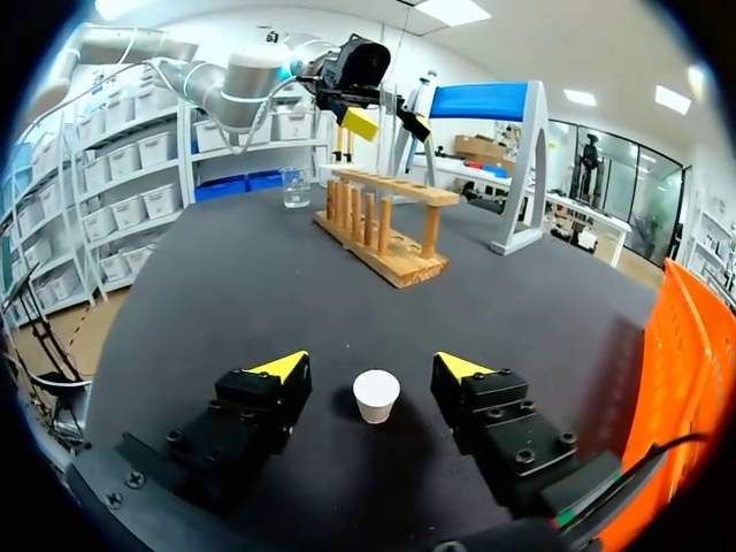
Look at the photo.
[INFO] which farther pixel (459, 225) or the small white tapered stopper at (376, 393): pixel (459, 225)
